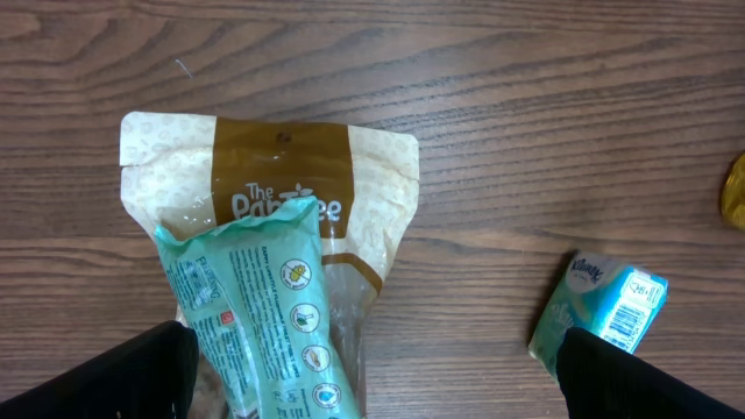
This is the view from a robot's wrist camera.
Reading the scene right to left like a line of text, which comes first, the barcode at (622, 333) or the green packet at (245, 272)? the barcode
If the goal is to get the barcode farther from the photo's vertical midline, should I tap its right or left side? left
Would the teal pack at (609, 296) sit on the right once the photo is rotated through 180 degrees? no
To set a block down between the teal pack and the green packet at (245, 272) in the image, which side of the green packet at (245, 272) should it go on, right or left? right
